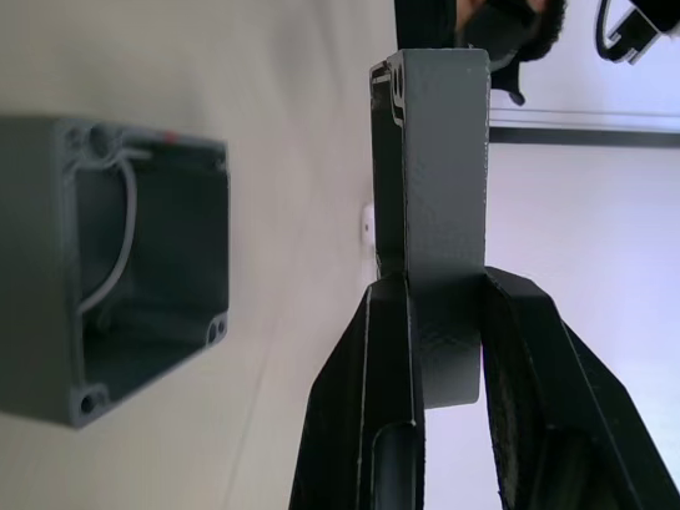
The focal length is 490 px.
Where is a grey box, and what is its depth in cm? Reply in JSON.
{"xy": [46, 196], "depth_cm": 10.8}
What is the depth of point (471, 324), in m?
0.095
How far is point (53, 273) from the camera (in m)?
0.110
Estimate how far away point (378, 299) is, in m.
0.083
